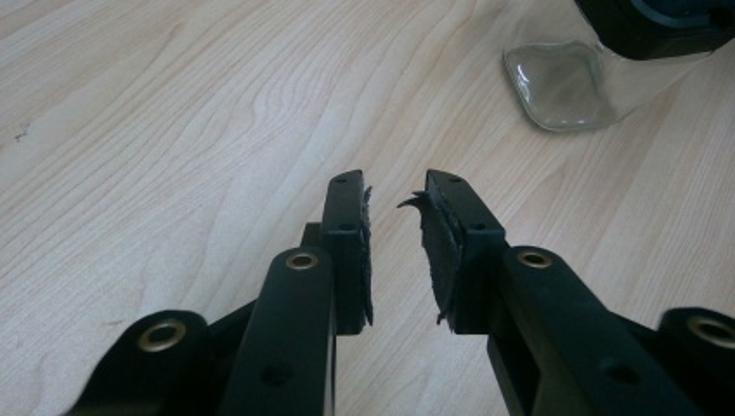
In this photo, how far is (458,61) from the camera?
0.245 meters

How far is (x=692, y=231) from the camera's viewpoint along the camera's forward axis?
0.222 m

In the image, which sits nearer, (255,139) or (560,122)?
(255,139)

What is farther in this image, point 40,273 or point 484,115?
point 484,115

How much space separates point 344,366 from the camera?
171 mm

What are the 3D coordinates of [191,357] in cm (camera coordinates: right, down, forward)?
(-2.6, 2.2, 5.5)

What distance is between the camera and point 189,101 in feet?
0.688

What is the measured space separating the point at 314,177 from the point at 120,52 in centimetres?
13.6

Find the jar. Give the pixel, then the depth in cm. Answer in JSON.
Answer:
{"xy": [562, 78], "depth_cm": 24.9}

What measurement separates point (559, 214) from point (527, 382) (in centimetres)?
17.0

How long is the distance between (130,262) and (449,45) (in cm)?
22.5

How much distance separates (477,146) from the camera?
223mm

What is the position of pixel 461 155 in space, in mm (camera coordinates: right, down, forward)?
(55, -31, 220)

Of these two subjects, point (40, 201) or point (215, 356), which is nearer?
point (215, 356)

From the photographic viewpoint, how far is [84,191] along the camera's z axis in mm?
184

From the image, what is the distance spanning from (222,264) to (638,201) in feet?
0.783

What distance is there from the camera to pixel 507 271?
0.074m

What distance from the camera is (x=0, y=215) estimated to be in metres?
0.175
